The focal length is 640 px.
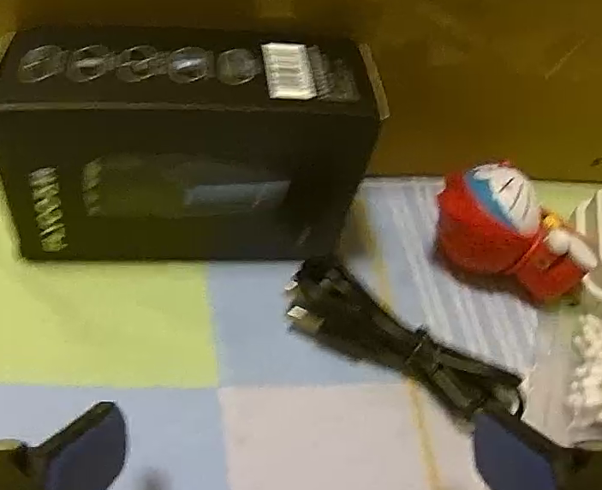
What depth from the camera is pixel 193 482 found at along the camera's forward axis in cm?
19.3

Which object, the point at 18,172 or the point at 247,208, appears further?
the point at 247,208

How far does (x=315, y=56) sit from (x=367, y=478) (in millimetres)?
144

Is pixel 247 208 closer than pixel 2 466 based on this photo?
No

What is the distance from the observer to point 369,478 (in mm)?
204

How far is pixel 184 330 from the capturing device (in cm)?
22.7

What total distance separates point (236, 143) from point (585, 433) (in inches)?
6.71

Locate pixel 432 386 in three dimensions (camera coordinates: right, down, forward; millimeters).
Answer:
(48, 51, 225)

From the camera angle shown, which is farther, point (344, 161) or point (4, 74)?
point (344, 161)

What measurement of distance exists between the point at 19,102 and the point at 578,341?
0.232 metres

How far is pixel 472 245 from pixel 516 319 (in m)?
0.041

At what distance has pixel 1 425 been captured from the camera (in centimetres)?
19.0

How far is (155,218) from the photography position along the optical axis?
221 millimetres

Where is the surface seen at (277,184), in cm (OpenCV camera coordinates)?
(-0.8, -2.1, 21.7)

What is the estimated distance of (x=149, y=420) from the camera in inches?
7.99

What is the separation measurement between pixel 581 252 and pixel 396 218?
0.272 ft

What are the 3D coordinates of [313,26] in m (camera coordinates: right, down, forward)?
(0.004, -0.078, 0.218)

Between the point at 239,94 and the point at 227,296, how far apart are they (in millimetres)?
80

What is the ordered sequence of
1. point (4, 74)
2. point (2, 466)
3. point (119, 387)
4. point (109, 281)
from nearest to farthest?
point (2, 466), point (4, 74), point (119, 387), point (109, 281)

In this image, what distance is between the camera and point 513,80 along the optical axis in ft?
0.834

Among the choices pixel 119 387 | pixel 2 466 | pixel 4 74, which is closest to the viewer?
pixel 2 466

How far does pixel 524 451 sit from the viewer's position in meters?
0.110

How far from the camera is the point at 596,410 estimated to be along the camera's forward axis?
0.221 meters
